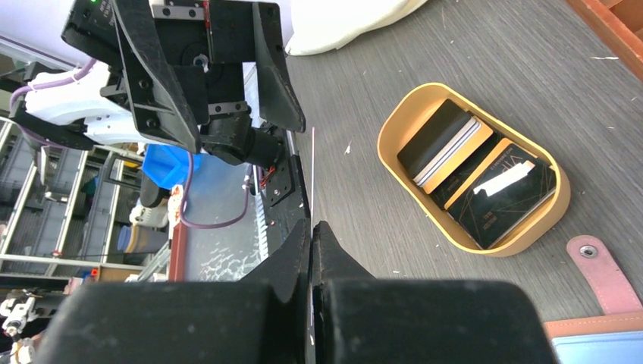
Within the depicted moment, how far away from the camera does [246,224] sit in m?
0.639

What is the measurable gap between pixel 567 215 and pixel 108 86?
1.590 ft

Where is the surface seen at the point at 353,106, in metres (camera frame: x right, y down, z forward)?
(0.054, -0.120, 0.493)

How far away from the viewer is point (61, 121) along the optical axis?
47.4 centimetres

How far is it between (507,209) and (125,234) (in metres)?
3.972

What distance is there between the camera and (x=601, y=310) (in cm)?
23.1

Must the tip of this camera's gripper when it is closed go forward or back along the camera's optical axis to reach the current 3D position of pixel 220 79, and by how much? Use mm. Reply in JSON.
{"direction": "forward", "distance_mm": 148}

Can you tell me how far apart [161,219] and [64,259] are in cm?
94.9

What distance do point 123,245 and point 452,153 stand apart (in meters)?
3.854

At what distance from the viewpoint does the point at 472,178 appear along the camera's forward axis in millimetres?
311

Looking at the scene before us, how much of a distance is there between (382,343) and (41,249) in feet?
13.488

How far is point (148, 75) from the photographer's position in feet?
0.794

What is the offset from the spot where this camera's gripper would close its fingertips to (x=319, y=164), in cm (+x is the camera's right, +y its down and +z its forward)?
(0.6, -5.1, 37.1)

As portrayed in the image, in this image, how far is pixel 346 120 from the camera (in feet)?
1.635

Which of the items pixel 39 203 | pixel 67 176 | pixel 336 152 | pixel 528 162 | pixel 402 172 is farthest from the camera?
pixel 67 176

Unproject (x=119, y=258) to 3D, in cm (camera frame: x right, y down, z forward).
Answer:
(-210.8, 76.7, 346.2)

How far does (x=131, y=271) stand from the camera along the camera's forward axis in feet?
11.350

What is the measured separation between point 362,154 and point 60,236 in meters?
3.920

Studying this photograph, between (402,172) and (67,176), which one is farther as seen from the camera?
(67,176)

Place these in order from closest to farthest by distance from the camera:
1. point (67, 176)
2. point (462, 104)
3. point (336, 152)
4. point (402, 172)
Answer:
1. point (462, 104)
2. point (402, 172)
3. point (336, 152)
4. point (67, 176)

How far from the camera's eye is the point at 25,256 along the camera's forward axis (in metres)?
3.019

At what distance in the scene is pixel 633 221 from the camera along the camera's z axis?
0.230 m

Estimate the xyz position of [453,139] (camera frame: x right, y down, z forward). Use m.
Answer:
(0.136, -0.047, 0.328)

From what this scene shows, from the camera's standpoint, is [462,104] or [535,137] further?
[462,104]

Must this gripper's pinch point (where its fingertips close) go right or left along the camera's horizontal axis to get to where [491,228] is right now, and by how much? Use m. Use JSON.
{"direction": "right", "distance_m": 0.156}

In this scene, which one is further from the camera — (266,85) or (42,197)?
(42,197)

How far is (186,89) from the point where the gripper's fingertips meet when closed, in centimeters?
18.8
